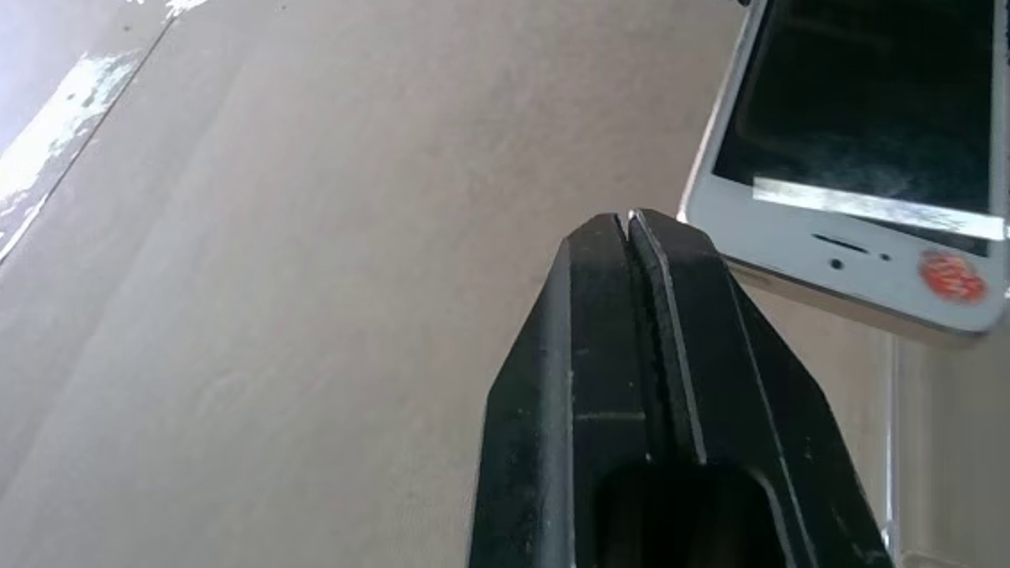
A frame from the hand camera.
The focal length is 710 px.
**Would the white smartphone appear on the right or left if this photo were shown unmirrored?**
right

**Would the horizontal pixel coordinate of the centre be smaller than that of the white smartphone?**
yes

